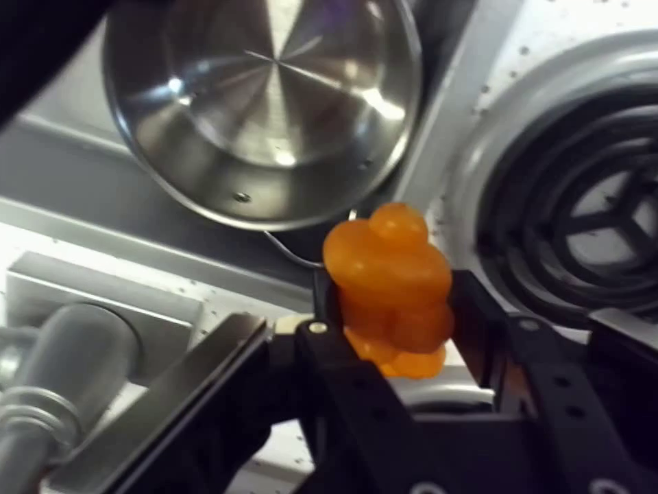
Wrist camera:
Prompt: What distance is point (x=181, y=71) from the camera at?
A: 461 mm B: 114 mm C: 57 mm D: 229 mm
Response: D

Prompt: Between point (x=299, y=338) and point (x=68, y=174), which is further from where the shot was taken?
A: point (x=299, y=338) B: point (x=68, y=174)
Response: B

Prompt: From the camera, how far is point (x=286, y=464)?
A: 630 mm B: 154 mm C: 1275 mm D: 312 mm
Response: D

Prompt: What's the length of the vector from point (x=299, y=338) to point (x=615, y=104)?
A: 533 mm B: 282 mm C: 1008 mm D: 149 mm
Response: D

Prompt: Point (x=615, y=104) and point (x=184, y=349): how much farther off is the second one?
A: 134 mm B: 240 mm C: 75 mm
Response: C

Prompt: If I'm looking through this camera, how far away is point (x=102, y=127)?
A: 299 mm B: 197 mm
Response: A

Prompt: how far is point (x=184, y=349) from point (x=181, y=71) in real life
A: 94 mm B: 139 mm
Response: B

